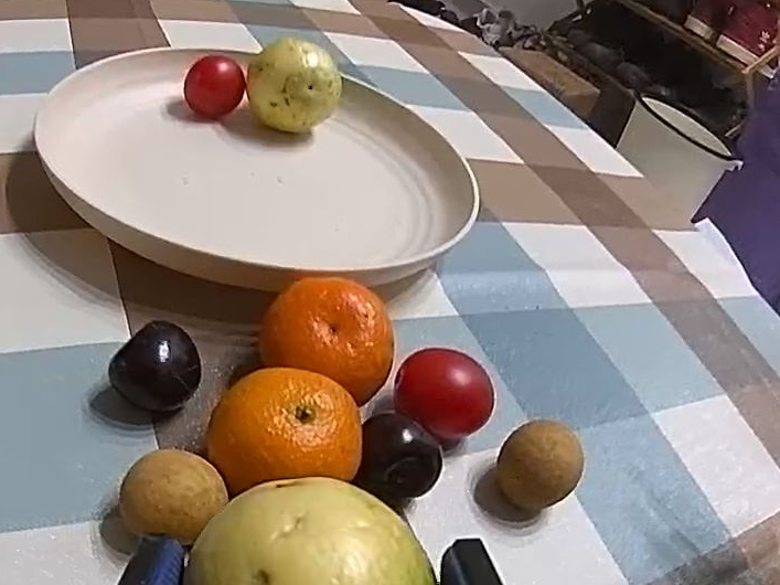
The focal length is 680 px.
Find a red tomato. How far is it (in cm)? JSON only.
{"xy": [442, 389], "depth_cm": 20.5}
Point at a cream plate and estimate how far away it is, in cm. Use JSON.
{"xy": [234, 200], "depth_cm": 28.1}
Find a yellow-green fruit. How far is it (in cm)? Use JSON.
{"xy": [289, 85], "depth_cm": 30.1}
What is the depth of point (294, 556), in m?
0.105
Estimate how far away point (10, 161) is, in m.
0.273
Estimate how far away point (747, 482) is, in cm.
24.6
